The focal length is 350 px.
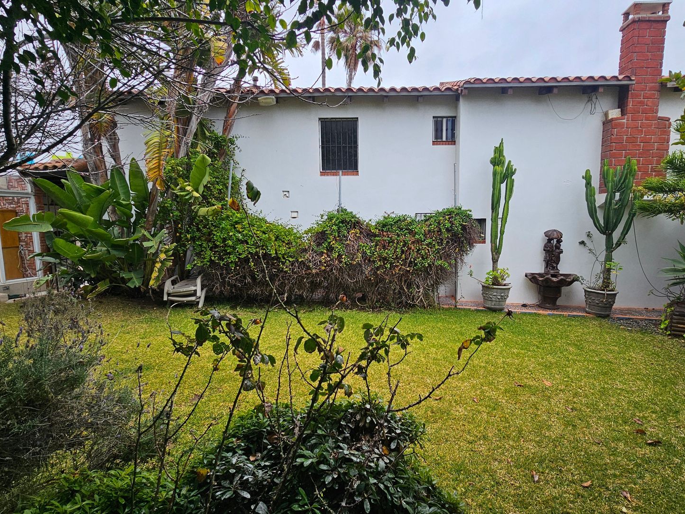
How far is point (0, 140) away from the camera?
7.78ft

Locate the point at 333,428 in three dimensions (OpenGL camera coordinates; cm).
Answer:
(-3, -87, -179)

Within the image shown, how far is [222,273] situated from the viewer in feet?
25.9

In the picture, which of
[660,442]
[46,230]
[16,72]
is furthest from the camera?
[46,230]

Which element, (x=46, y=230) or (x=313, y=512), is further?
(x=46, y=230)

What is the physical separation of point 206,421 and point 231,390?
0.67m

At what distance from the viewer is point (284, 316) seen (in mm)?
7325

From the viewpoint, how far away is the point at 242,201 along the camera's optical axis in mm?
1943

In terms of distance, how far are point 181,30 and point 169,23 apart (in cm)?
10

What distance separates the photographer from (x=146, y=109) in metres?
9.47

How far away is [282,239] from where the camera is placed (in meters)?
7.59

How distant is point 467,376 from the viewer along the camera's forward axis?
424 cm

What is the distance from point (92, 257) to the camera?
6.47 metres

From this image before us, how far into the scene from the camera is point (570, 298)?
7.89 meters

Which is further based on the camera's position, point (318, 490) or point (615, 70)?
point (615, 70)

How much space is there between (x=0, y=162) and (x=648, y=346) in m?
7.52

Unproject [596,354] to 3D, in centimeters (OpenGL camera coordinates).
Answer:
(381, -146, -482)

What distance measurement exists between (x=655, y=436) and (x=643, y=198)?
5.57 m

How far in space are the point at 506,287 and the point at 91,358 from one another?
7015 millimetres

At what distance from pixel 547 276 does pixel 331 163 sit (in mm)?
5970

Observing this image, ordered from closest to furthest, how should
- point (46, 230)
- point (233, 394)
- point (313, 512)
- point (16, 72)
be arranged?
point (313, 512) < point (16, 72) < point (233, 394) < point (46, 230)

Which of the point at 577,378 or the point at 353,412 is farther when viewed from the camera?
the point at 577,378

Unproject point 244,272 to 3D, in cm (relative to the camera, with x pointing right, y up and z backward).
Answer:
(-205, -34, -781)
